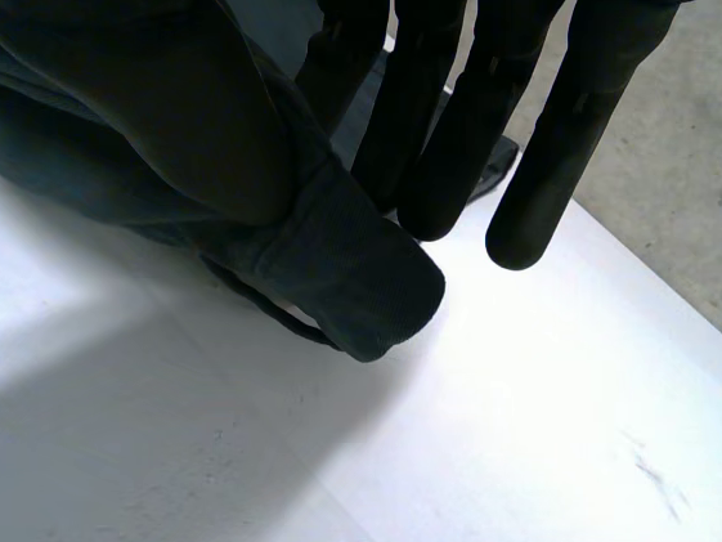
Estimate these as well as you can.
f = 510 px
Along the viewing direction, how far away is the spot at pixel (296, 339)? Roughly is fine.
0.19 m
Please report the distance between the lens and the spot at pixel (561, 407). Roughly is fine.
0.26 m
How far does the camera sit from the spot at pixel (81, 343)? Roughly is fine.
0.14 m
Which lies at the greater depth: the spot at pixel (551, 506) or the spot at pixel (227, 325)?
the spot at pixel (551, 506)
What distance is the spot at pixel (310, 350) from the camera at? Roughly is fine.
0.19 m
The spot at pixel (296, 339) and the spot at pixel (81, 343): distance? Roughly is fine.
0.07 m
